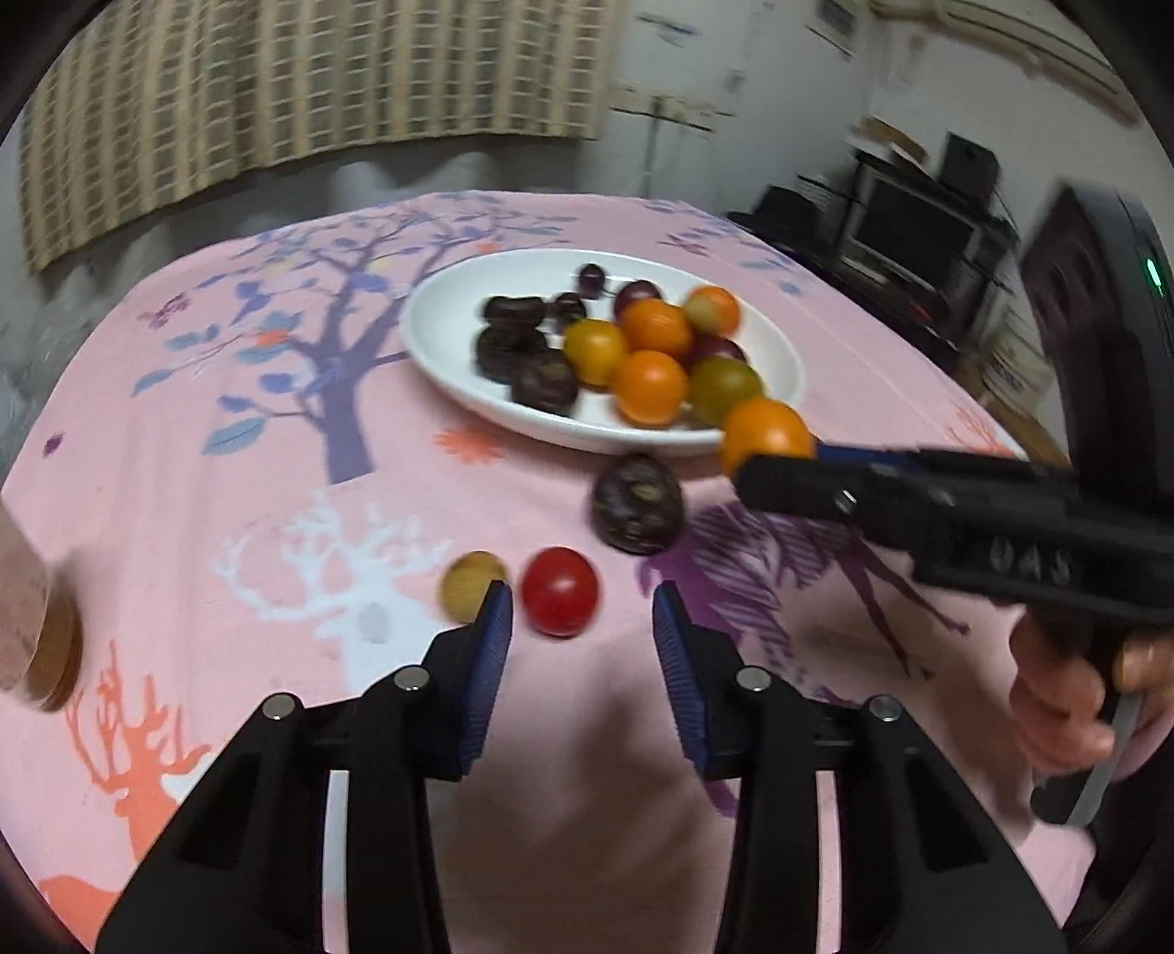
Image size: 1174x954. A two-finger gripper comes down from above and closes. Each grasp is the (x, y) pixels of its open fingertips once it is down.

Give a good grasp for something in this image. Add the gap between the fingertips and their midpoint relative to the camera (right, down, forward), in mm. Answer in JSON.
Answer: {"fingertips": [[492, 586], [627, 614]], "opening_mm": 50, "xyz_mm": [-8, 43, 160]}

